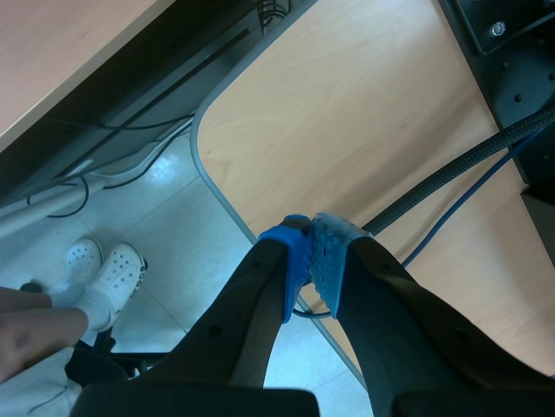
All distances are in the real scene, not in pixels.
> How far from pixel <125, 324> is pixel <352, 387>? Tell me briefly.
About 83.8 centimetres.
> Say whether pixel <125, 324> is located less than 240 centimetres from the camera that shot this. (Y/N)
Y.
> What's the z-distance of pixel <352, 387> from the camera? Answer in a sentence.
It's about 122.7 centimetres away.
